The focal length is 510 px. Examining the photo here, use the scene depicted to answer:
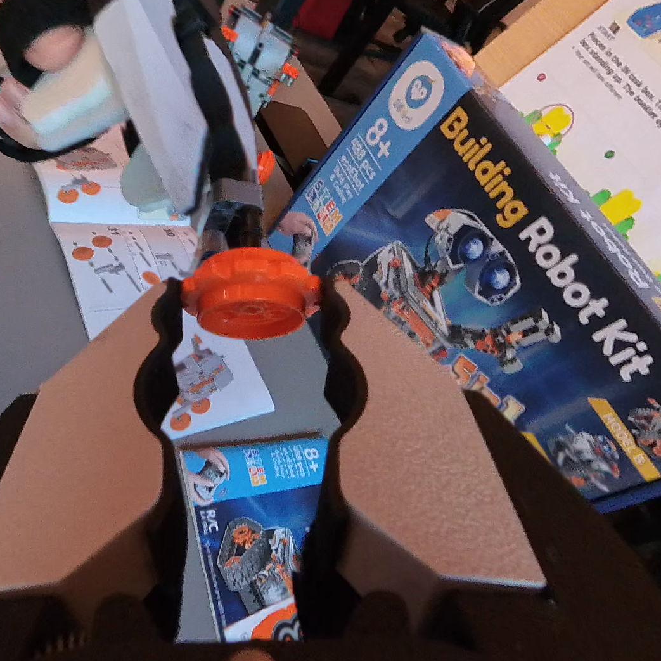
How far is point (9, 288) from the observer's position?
30.9 cm

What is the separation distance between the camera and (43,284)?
325 millimetres

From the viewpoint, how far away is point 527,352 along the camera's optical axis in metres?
0.335

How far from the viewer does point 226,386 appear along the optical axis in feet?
1.229

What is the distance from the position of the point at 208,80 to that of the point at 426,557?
0.185 meters

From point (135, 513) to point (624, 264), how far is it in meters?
0.316

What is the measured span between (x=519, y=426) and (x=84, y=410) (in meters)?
0.306

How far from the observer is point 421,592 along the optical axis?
67 millimetres

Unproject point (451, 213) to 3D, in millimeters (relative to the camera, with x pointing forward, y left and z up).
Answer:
(363, -78, 80)

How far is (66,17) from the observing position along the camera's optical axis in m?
0.159

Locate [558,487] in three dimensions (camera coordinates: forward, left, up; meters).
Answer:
(0.081, -0.032, -0.023)

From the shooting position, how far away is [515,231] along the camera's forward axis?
33.6 cm

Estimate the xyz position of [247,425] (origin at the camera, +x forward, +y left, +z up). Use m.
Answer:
(0.370, 0.064, -0.069)

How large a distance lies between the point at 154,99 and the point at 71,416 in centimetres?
9.7

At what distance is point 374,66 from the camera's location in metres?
3.305

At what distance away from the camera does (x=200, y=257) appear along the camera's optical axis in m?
0.154
